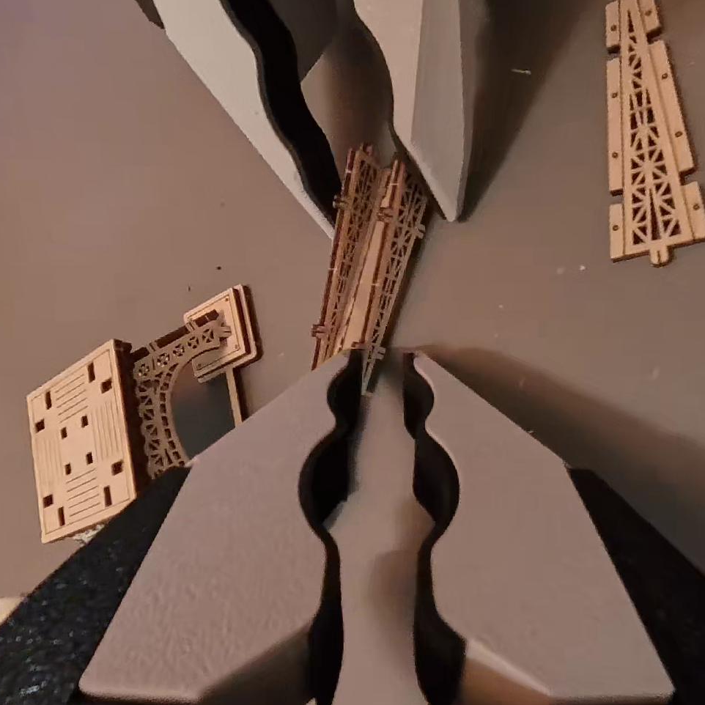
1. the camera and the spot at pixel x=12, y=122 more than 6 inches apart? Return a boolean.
true
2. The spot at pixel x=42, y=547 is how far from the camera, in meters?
0.233 meters
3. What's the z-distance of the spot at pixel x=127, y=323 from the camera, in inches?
8.9 inches
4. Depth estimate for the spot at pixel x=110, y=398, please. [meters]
0.162 meters
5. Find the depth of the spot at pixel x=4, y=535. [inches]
9.8 inches
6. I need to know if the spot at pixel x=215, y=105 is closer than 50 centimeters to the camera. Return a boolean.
true
